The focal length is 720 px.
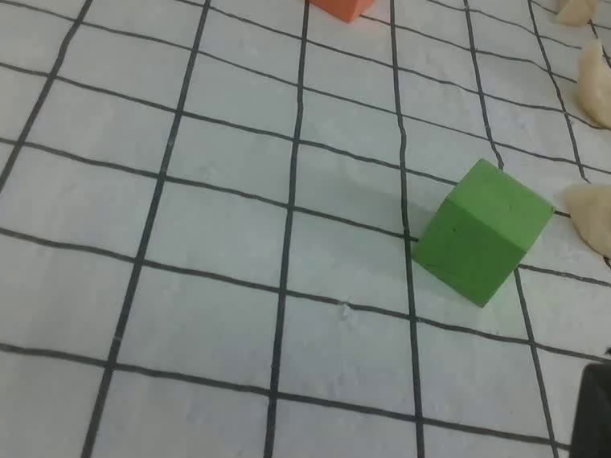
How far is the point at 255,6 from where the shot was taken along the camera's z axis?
369mm

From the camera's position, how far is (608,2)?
0.524 meters

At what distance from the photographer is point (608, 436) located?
0.313 feet

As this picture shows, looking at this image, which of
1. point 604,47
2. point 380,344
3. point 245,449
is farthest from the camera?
point 604,47

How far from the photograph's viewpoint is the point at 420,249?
277mm

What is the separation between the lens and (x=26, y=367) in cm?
20.8

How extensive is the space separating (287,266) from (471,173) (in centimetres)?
7.7

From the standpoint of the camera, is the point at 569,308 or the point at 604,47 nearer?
the point at 569,308

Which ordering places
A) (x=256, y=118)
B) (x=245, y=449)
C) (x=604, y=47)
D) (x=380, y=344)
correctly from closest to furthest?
(x=245, y=449), (x=380, y=344), (x=256, y=118), (x=604, y=47)

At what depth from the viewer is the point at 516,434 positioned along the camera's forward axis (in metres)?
0.240

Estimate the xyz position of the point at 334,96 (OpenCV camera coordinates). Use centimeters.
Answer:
(1.4, -6.2, 33.7)

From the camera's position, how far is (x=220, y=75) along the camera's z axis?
1.054ft

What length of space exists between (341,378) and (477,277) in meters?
0.069

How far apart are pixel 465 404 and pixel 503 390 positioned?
0.018 meters

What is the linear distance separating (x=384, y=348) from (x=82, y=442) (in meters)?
0.101

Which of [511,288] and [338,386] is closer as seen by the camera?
[338,386]

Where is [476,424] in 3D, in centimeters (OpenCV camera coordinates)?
(5.7, 6.5, 23.8)

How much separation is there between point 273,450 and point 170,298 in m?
0.059

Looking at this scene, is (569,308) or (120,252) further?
(569,308)

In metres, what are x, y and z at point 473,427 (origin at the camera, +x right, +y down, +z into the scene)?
(0.056, 0.066, 0.237)

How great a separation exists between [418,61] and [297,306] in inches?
7.36

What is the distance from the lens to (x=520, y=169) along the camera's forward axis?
0.345m

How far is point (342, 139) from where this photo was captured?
0.318 metres
